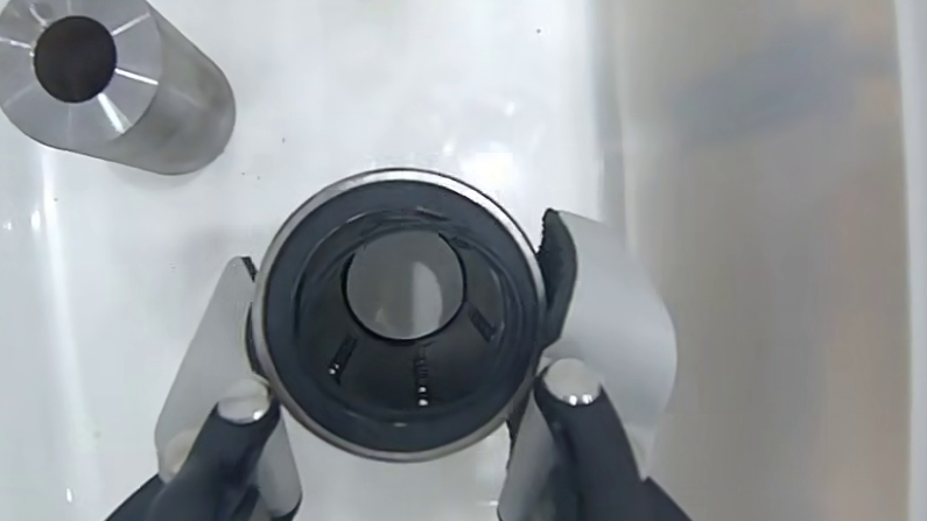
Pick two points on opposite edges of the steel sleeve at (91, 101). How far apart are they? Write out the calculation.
True size ≈ 3.6 cm
Endpoints: (50, 146), (166, 20)
Size in the image = √((166 - 50)² + (146 - 20)²) = 171 px
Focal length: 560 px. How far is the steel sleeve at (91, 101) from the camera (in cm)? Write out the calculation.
Depth = focal length · true size / size in the image = 560 · 3.6 / 171 = 11.8 cm
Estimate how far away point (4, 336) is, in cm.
16.6
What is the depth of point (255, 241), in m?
0.167
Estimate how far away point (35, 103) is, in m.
0.115
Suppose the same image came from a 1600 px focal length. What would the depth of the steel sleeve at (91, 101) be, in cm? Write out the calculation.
Depth = focal length · true size / size in the image = 1600 · 3.6 / 171 = 33.7 cm
